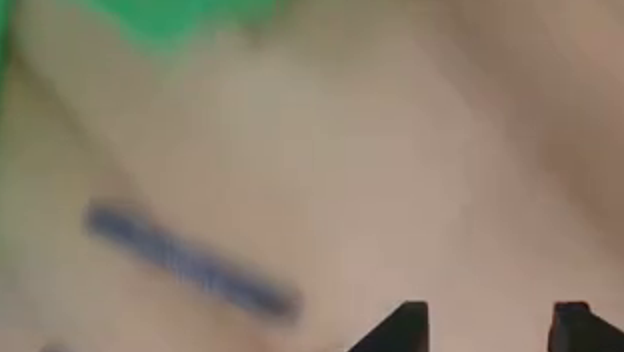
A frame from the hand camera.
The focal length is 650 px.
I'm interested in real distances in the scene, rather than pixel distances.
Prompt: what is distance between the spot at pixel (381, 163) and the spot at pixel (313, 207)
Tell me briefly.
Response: About 0.029 m, straight-line.

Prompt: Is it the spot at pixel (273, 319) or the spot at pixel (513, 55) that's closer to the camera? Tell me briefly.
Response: The spot at pixel (513, 55) sits closer.

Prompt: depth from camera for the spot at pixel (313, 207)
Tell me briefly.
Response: The spot at pixel (313, 207) sits about 0.224 m away.

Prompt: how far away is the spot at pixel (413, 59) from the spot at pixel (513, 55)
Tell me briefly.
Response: Somewhere around 0.032 m.

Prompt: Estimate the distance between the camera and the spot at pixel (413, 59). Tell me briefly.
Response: Roughly 0.204 m from the viewpoint.

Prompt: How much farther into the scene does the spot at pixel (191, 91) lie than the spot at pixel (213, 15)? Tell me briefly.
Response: I'd say 0.064 m.

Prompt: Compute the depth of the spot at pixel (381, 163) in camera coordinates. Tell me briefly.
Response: 0.212 m, roughly.

